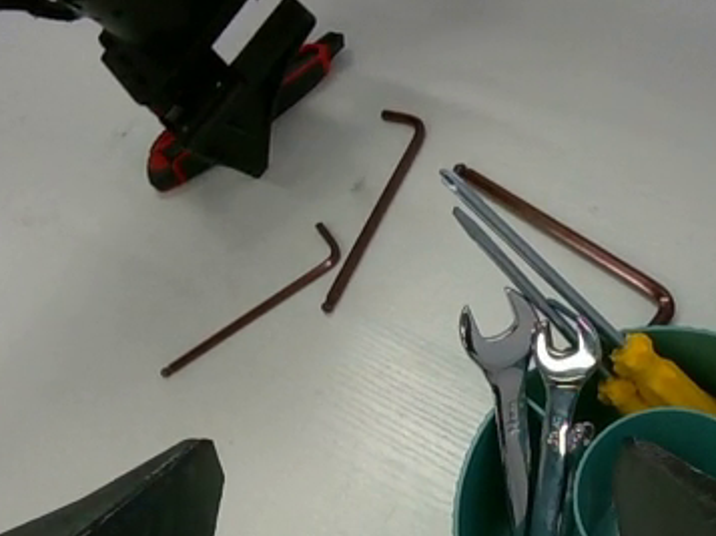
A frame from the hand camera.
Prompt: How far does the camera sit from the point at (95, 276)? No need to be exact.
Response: 20 in

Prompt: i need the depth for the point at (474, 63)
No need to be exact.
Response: 21 in

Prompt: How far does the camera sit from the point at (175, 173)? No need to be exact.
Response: 21 in

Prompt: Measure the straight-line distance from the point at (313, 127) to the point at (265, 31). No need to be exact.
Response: 4 in

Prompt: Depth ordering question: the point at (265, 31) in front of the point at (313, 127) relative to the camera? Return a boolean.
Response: True

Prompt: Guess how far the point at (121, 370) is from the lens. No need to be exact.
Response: 18 in

